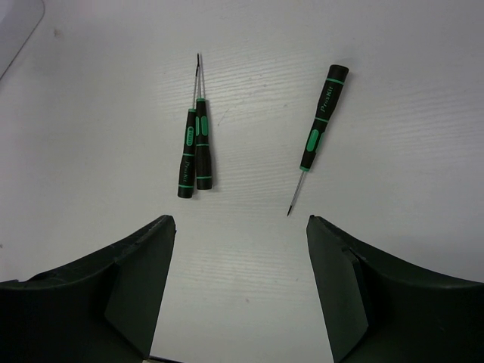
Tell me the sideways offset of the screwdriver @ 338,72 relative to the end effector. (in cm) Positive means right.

+8.4

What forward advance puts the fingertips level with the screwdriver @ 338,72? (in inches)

6.1

